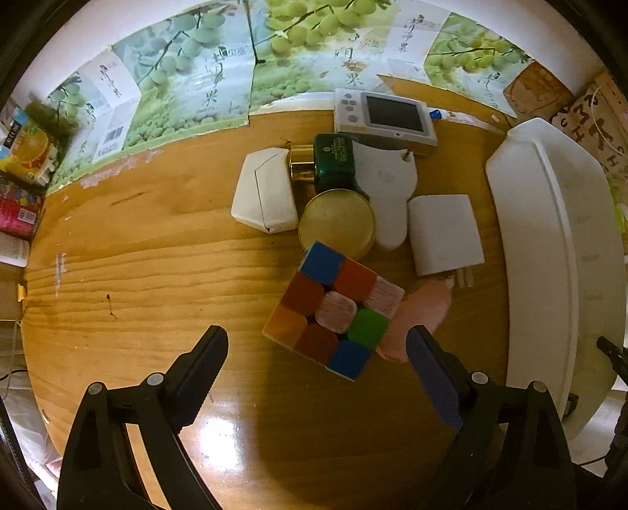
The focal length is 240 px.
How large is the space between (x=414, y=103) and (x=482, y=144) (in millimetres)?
106

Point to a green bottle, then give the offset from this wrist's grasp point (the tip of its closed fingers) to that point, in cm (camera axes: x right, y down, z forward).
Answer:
(333, 159), offset (1.3, -10.2, 1.8)

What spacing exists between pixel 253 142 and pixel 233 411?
22.6 centimetres

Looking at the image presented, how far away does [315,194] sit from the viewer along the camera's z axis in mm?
182

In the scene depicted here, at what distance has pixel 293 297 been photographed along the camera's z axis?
0.118m

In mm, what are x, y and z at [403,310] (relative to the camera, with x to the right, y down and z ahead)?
(61, 33, 157)

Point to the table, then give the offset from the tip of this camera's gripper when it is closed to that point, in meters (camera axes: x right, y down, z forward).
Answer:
(156,255), offset (-0.133, -0.040, 0.041)

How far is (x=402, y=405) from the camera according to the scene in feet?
0.534

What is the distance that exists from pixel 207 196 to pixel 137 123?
0.161m

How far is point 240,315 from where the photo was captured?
169mm

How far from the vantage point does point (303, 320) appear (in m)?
0.117

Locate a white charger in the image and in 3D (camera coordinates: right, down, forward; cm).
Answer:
[445, 234], at (9.3, -2.0, 15.3)

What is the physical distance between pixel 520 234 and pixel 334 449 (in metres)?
0.245

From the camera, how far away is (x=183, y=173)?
18.3cm

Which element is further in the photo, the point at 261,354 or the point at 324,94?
the point at 324,94

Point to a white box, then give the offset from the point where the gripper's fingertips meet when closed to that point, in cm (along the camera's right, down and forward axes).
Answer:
(264, 194), offset (-3.4, -8.1, 2.6)

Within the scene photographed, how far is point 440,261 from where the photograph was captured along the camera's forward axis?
0.495 feet

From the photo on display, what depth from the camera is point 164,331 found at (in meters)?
0.164

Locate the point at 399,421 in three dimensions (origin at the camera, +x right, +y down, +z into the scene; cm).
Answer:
(7.1, 13.3, 16.1)

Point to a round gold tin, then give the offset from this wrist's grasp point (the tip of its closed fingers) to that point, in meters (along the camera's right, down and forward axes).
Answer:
(336, 224), offset (0.015, -0.060, 0.027)

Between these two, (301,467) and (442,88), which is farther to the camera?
(442,88)
